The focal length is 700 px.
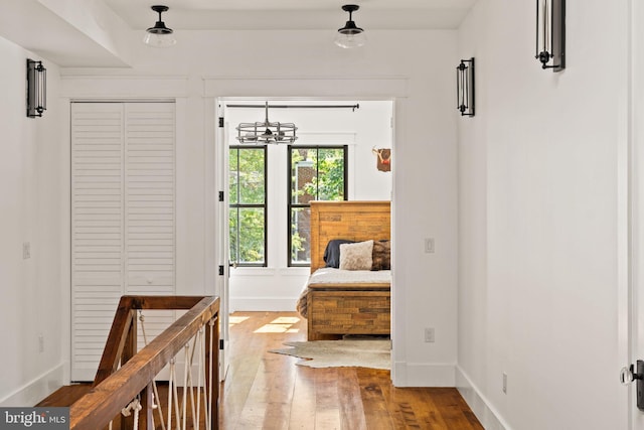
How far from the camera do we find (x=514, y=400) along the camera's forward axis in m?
3.61

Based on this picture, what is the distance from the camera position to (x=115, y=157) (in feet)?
17.2

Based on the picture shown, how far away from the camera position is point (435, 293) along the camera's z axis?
17.1ft

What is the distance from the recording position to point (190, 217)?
522 cm

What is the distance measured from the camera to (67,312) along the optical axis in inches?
207

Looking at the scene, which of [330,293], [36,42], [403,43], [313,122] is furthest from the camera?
[313,122]

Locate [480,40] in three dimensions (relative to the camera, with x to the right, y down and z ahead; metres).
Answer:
(1.01, -1.11, 4.48)

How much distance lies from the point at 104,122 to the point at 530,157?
3.29 metres

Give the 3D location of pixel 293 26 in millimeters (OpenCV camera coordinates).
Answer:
(-208, -1362, 5062)

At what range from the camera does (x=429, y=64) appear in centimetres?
521

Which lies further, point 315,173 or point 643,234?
point 315,173

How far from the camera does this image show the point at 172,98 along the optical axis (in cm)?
521

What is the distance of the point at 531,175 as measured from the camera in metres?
3.28

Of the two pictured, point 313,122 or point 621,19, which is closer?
point 621,19

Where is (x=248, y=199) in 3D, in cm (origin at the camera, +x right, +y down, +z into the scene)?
(-97, -20, 913)

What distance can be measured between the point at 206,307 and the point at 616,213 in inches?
74.2

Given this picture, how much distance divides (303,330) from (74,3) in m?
4.63

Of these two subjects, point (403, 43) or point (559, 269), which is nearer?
point (559, 269)

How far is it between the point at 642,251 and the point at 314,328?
16.8ft

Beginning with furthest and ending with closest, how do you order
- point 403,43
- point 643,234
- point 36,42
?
point 403,43 → point 36,42 → point 643,234

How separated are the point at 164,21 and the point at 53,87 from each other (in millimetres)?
958

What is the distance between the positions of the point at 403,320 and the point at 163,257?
186 cm

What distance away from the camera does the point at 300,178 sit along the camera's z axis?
9.16m
